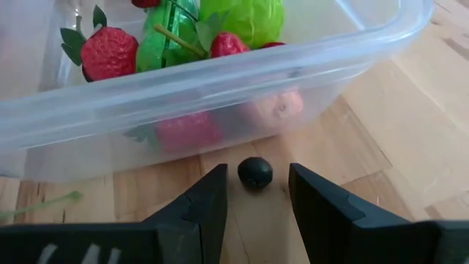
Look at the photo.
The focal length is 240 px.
Question: Imagine arms parked at each side of the frame. Which arm, right or left, would need to stretch more to reach the tupperware?
Answer: Left.

Question: From the viewpoint of someone looking out from the camera, is the tupperware on their left or right?
Answer: Right.

